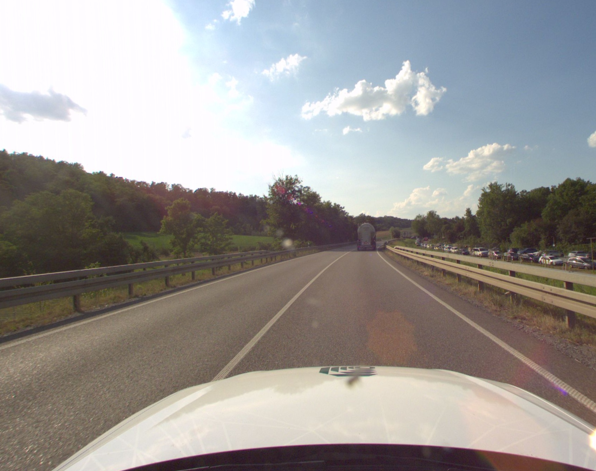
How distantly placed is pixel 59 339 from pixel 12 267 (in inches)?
3556

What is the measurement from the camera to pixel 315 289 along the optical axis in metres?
10.2

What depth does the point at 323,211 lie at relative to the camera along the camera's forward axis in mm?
63265

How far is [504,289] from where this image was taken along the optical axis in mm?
7768

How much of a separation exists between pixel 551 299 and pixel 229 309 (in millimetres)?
6169

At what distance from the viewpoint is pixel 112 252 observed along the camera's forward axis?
8121 cm

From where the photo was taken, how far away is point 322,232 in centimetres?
6597

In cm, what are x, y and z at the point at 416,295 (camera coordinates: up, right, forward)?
(-155, 313, 858)

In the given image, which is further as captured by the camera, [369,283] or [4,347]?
[369,283]

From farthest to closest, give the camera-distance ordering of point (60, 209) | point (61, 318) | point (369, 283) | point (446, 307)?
point (60, 209) → point (369, 283) → point (61, 318) → point (446, 307)

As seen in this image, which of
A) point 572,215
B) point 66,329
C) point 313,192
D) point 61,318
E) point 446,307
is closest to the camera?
point 66,329

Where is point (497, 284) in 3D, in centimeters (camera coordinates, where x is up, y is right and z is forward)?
(-123, 505, 799)

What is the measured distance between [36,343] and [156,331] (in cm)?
161

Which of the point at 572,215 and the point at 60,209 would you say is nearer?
the point at 572,215

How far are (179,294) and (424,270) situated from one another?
1028cm

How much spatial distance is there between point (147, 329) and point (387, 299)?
16.7 feet

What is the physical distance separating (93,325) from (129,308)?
1.49 metres

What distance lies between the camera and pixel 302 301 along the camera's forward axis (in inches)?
326

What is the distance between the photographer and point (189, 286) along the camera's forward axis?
39.2ft

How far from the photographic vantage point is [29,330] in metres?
6.52

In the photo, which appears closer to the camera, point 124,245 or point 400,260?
point 400,260

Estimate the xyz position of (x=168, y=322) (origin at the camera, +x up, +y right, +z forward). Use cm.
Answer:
(-157, -232, 661)

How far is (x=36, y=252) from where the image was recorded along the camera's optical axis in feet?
253
